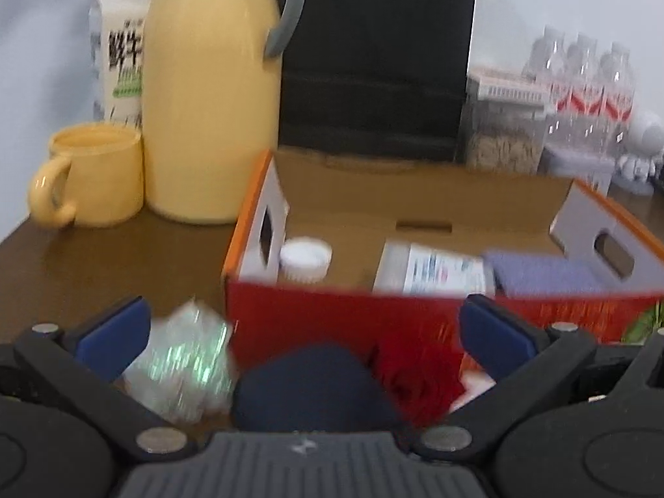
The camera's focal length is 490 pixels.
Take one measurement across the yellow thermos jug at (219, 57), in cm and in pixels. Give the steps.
Real size ≈ 13.2 cm
Endpoints: (143, 43), (280, 69)
Size in the image = √((280 - 143)² + (69 - 43)²) = 139 px
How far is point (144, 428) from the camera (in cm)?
6.1
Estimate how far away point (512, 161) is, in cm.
58.0
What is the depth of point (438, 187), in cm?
47.0
